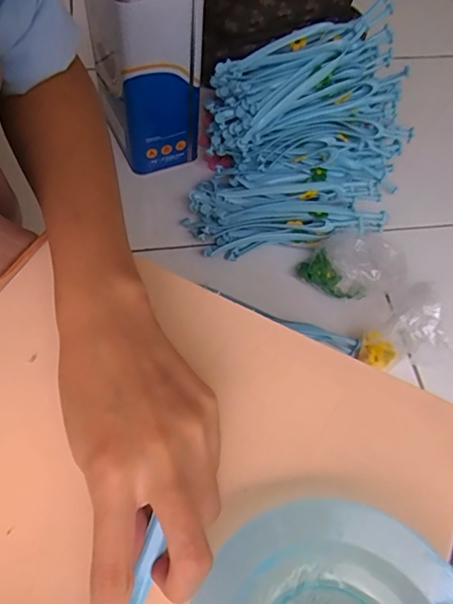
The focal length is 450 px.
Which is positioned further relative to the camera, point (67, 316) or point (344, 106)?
point (344, 106)

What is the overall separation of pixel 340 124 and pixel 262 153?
0.103 m

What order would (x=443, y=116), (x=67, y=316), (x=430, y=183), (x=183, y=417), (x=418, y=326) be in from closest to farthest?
(x=183, y=417) → (x=67, y=316) → (x=418, y=326) → (x=443, y=116) → (x=430, y=183)

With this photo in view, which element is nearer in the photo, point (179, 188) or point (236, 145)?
point (236, 145)

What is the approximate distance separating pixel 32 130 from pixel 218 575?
25.4 centimetres

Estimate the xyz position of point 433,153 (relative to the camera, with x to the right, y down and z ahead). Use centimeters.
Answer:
(41.7, -30.2, 94.4)

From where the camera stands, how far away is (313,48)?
549 mm

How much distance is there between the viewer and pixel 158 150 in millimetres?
622

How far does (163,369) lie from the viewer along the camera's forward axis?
217 mm

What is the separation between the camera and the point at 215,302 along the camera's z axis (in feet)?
0.919

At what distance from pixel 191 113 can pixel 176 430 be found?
50.7cm

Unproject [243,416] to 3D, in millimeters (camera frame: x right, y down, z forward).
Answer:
(9, 63, 250)

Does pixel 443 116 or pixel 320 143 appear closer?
pixel 320 143

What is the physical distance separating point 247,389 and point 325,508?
0.239ft

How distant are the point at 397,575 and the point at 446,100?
89.8cm

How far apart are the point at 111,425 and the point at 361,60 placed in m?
0.541

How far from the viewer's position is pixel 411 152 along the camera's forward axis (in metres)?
0.980

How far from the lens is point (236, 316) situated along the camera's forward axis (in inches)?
10.84

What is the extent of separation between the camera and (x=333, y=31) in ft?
1.786

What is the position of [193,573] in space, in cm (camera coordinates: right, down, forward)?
(-1.3, 10.3, 17.0)

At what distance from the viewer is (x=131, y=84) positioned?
1.732ft

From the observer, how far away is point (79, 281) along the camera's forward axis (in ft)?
0.739

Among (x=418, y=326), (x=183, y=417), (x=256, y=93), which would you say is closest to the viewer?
(x=183, y=417)
